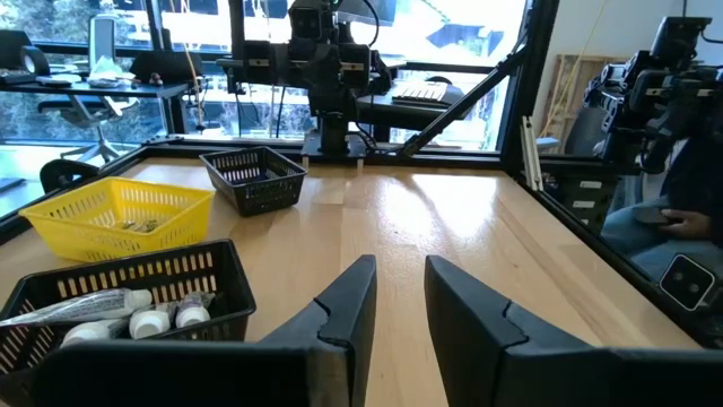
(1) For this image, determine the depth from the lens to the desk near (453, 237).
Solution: The desk near (453, 237) sits about 480 mm away.
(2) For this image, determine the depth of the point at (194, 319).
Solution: The point at (194, 319) sits about 256 mm away.
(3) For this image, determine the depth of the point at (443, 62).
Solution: The point at (443, 62) sits about 2939 mm away.
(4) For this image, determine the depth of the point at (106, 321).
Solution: The point at (106, 321) sits about 250 mm away.
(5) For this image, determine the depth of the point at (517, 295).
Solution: The point at (517, 295) sits about 376 mm away.
